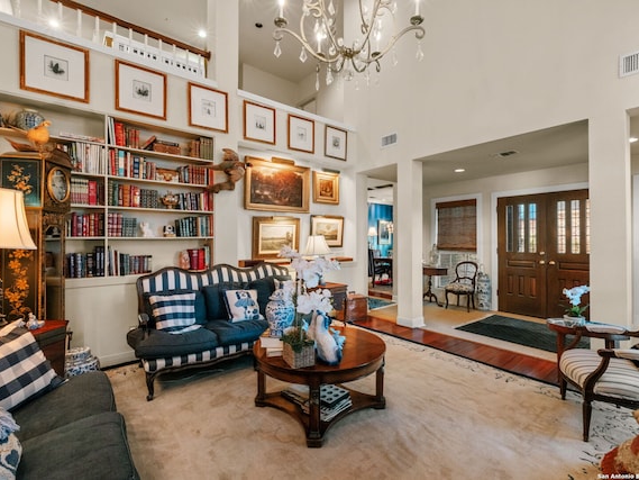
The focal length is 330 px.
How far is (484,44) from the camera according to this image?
13.0 ft

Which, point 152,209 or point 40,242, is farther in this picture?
point 152,209

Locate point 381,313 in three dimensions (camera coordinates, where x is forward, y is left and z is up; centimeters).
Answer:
(578, -112, -130)

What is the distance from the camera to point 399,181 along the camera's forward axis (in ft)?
16.4

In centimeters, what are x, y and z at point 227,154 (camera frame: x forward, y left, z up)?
(415, 114, 107)

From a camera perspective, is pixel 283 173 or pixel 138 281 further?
pixel 283 173

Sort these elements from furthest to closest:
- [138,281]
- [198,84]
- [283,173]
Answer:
[283,173] → [198,84] → [138,281]

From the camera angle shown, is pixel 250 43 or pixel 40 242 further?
pixel 250 43

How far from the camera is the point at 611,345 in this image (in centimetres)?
227

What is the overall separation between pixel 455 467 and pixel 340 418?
2.48 feet

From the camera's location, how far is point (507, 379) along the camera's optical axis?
298 cm

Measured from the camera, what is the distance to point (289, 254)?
228cm

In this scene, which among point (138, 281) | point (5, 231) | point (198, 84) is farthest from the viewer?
point (198, 84)

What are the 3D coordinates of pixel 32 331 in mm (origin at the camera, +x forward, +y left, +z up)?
(2361, 1984, -629)

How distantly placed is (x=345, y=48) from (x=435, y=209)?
5.06m

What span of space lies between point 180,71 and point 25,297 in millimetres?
2842

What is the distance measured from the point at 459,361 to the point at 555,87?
3.10 meters

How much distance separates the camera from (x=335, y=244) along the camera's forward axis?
571cm

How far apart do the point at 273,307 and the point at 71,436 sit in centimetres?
144

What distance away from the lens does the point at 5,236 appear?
2.08m

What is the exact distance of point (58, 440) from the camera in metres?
1.39

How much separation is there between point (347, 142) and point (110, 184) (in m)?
3.63

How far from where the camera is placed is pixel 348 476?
1.80 metres
